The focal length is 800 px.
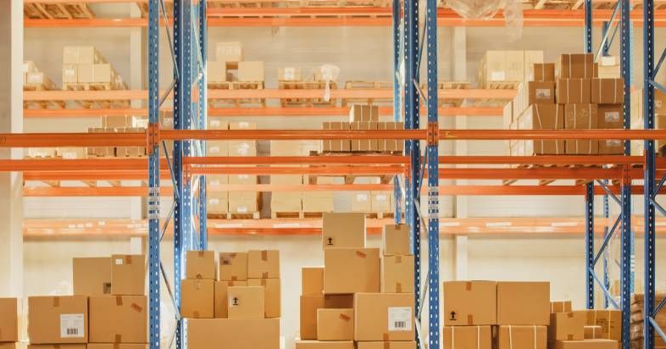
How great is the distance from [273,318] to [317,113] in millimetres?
6791

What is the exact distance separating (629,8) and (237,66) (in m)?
6.58

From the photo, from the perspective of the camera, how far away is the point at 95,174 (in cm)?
1011

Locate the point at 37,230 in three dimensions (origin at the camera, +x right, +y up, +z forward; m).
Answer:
(-5.26, -1.00, 13.98)

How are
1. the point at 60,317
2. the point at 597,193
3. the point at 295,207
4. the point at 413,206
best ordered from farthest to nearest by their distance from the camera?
the point at 295,207
the point at 597,193
the point at 413,206
the point at 60,317

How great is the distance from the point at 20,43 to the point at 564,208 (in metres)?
10.4

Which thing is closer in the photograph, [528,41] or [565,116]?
[565,116]

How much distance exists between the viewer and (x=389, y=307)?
8072 mm

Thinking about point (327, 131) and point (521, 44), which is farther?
point (521, 44)

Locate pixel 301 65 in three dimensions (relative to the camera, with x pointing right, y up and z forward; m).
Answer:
(-0.62, 2.11, 15.56)

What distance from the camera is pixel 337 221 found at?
851 cm

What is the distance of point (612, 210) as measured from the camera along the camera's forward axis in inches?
631

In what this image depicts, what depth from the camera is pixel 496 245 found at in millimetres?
15465

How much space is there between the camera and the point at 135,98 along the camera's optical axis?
13.8m

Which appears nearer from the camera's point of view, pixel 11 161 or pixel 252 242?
pixel 11 161

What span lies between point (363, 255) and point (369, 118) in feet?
8.96

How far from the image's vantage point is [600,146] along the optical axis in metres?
9.54

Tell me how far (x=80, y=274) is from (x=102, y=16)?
8.69 metres

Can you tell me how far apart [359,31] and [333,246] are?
8019 mm

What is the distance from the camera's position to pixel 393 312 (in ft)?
26.5

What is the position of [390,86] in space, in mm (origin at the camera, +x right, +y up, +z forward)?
(960, 1477, 13619)

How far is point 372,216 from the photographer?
1409cm

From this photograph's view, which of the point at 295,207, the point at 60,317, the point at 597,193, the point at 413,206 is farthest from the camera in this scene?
the point at 295,207
